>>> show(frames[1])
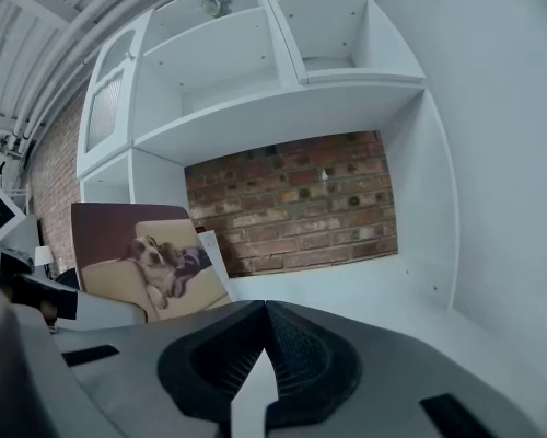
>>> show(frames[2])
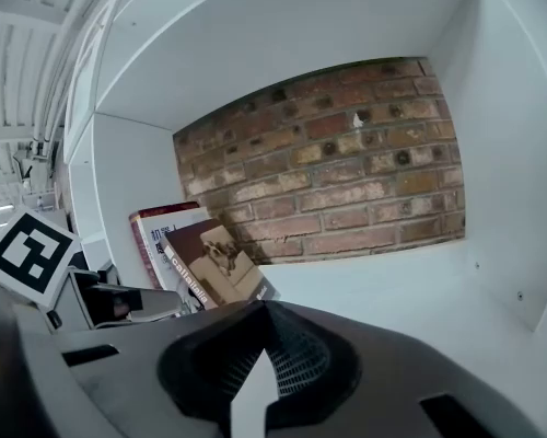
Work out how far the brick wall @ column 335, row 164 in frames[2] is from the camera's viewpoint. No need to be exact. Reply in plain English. 385 mm, roughly.
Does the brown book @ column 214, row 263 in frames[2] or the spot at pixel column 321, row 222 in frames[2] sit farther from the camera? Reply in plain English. That would be the spot at pixel column 321, row 222 in frames[2].
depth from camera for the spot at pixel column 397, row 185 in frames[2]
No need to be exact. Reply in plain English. It's roughly 348 mm from the lens.
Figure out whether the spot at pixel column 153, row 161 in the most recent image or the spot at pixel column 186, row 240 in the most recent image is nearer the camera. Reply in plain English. It looks like the spot at pixel column 186, row 240 in the most recent image is nearer.
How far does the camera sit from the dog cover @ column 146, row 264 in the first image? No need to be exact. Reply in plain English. Somewhere near 151 mm.
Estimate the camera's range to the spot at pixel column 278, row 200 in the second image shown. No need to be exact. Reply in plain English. Depth: 444 mm.
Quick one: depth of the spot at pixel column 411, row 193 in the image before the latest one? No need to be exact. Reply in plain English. I'd say 393 mm.
